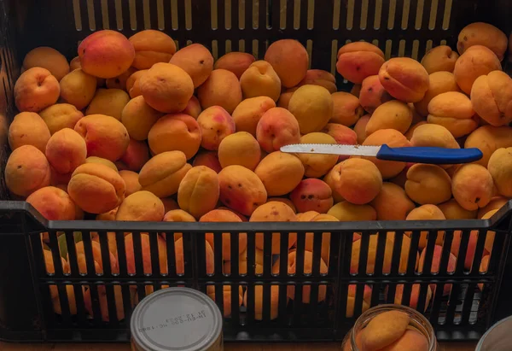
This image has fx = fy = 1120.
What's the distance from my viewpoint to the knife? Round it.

118 cm

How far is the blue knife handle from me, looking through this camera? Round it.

118 cm

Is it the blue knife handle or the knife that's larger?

the knife

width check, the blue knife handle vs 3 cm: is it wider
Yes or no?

no

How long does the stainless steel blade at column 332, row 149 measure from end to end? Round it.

10 cm

